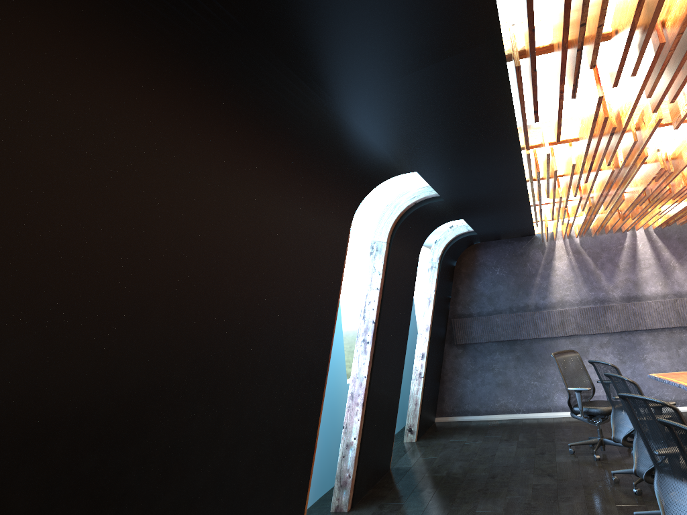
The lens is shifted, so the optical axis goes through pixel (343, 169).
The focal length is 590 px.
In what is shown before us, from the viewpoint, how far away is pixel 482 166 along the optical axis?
5.07 metres

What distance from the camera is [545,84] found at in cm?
478

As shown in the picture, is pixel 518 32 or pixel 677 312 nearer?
pixel 518 32

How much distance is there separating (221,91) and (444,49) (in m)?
1.07

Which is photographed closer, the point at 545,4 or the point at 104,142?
the point at 104,142

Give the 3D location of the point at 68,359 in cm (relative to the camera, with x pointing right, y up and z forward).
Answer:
(-104, -72, 222)

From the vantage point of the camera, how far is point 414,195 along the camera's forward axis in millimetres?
6412

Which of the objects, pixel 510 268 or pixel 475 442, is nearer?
pixel 475 442

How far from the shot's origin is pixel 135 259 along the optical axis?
8.29 feet

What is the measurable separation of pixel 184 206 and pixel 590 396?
6915 millimetres

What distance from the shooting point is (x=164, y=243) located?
8.89 ft

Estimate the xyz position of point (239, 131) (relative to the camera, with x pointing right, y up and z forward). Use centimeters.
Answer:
(-55, 20, 310)

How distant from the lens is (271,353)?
153 inches

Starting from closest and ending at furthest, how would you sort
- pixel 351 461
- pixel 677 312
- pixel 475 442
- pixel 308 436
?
pixel 308 436, pixel 351 461, pixel 475 442, pixel 677 312

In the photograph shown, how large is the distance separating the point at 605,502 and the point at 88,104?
19.1 feet

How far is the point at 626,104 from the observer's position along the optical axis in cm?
363

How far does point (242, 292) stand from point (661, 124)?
11.1 feet

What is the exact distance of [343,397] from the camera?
7697 mm

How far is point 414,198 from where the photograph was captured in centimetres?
640

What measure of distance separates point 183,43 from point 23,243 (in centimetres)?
96

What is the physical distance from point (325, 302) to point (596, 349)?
7105mm

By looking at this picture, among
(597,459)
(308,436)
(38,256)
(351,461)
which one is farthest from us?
(597,459)

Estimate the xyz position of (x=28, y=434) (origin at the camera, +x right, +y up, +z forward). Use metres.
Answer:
(-1.11, -0.94, 2.08)
